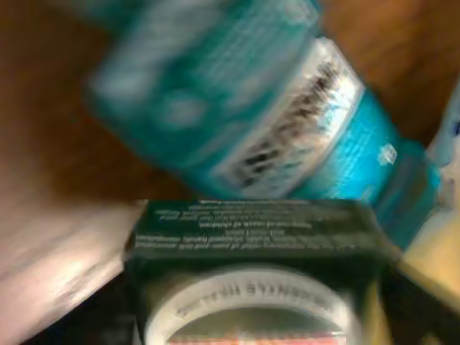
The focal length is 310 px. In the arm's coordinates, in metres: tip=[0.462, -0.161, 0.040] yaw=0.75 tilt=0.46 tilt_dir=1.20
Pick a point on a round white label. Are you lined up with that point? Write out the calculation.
Round white label: at (254, 287)
Going straight down, the gripper lands at: (250, 285)
Error right in the image: about -0.005 m
Error up in the image: about 0.010 m
Image right, in the arm's axes = (cos(yaw), sin(yaw)) = (cos(0.75), sin(0.75)) = (0.732, 0.682)
Image up, in the arm's axes = (-sin(yaw), cos(yaw)) = (-0.682, 0.732)
Move = error right * image right + error up * image up = -0.005 * (0.732, 0.682) + 0.010 * (-0.682, 0.732) = (-0.010, 0.004) m
Goal = tip + move = (0.462, -0.161) + (-0.010, 0.004) = (0.452, -0.157) m
Length of the move = sqrt((-0.010)^2 + 0.004^2) = 0.011 m
Lined up (within 0.02 m)? 0.011 < 0.02, so yes
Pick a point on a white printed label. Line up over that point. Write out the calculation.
White printed label: at (294, 117)
Going straight down, the gripper lands at: (250, 285)
Error right in the image: about 0.017 m
Error up in the image: about 0.050 m
Image right, in the arm's axes = (cos(yaw), sin(yaw)) = (cos(0.75), sin(0.75)) = (0.732, 0.682)
Image up, in the arm's axes = (-sin(yaw), cos(yaw)) = (-0.682, 0.732)
Move = error right * image right + error up * image up = 0.017 * (0.732, 0.682) + 0.050 * (-0.682, 0.732) = (-0.022, 0.048) m
Goal = tip + move = (0.462, -0.161) + (-0.022, 0.048) = (0.440, -0.113) m
Length of the move = sqrt((-0.022)^2 + 0.048^2) = 0.053 m
Lined up to begin with (within 0.02 m)? 0.053 >= 0.02, so no
